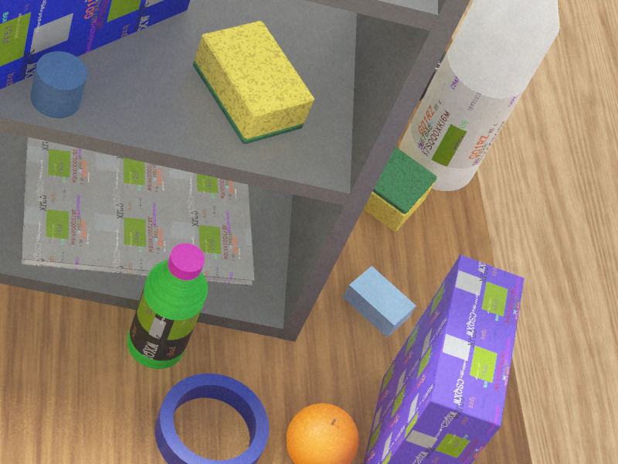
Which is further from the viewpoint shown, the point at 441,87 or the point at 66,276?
the point at 441,87

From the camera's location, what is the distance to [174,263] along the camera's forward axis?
1.22 meters

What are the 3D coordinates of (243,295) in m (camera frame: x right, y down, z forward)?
(-0.063, 0.061, 1.380)

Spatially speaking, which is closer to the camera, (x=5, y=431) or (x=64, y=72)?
(x=64, y=72)

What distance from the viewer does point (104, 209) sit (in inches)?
54.40

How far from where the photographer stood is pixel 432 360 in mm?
1180

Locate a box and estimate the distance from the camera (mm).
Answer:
(449, 372), 1150 mm

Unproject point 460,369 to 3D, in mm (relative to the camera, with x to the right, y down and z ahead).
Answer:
(122, 110, 1155)

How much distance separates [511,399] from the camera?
141.7cm

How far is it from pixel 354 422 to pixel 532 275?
153.1 cm

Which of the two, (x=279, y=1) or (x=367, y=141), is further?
(x=279, y=1)

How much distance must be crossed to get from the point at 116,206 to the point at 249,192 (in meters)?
0.14

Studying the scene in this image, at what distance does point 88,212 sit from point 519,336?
144.7cm

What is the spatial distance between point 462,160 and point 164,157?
43.9 centimetres

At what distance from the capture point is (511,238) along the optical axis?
2810 millimetres

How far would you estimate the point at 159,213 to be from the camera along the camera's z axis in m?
1.40

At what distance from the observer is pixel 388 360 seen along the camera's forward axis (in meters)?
1.40

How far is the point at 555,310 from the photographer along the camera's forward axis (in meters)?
2.73
